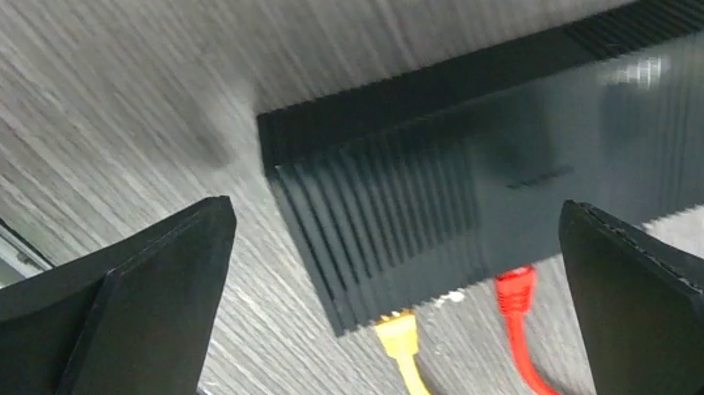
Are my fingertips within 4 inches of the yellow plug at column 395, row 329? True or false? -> true
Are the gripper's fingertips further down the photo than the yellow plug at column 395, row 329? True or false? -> false
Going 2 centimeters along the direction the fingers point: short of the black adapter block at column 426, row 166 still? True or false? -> false
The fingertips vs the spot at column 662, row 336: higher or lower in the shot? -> higher
